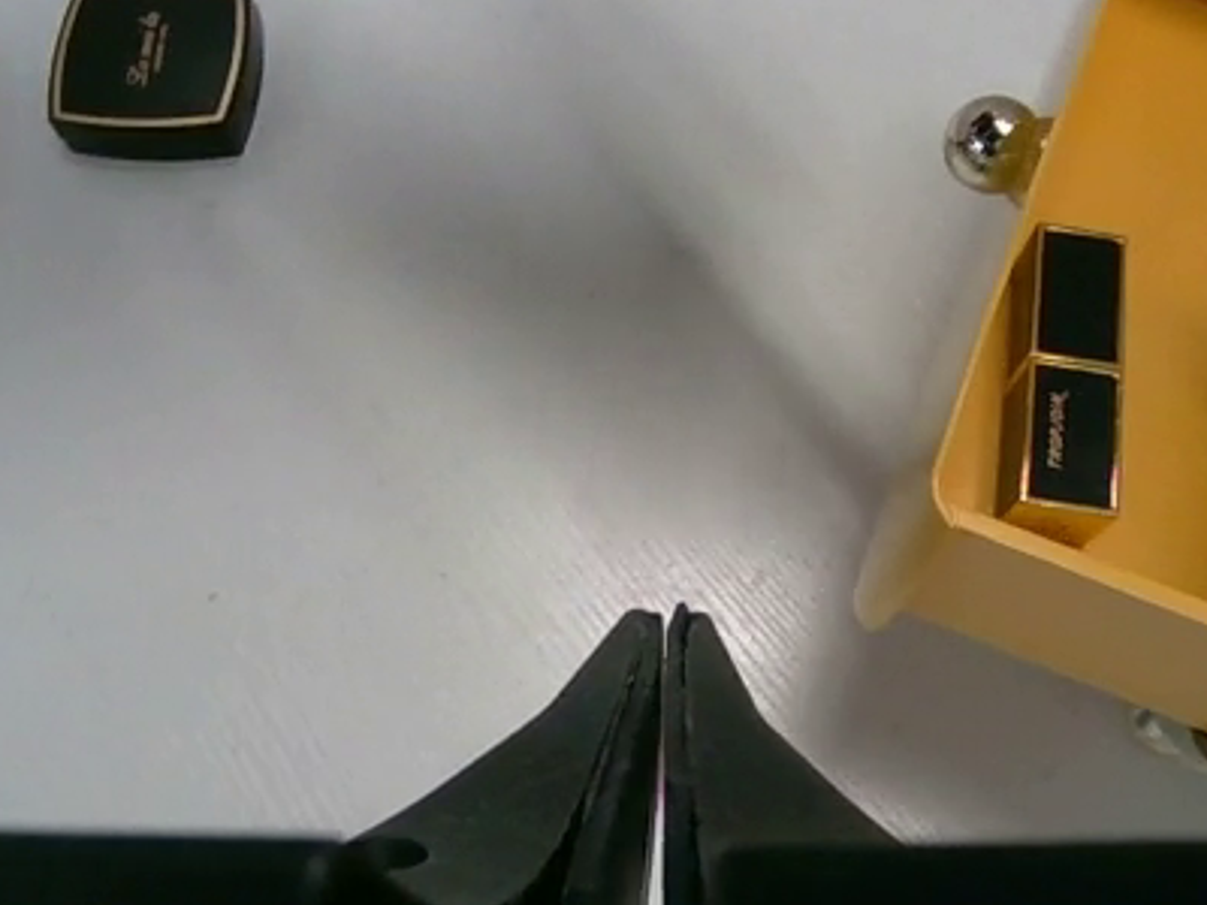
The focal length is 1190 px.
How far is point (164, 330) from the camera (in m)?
0.40
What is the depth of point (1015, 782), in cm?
36.4
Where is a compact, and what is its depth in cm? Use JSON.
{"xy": [161, 55], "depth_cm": 41.3}
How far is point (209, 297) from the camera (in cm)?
40.4
